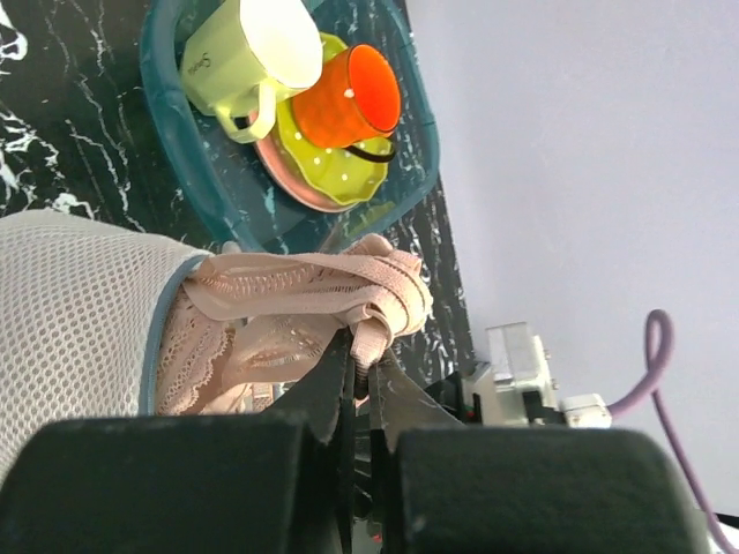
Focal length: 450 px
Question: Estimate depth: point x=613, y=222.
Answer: Somewhere near 27.1 in.

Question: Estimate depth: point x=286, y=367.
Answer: Somewhere near 5.8 in.

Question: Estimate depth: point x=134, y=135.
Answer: Somewhere near 14.4 in.

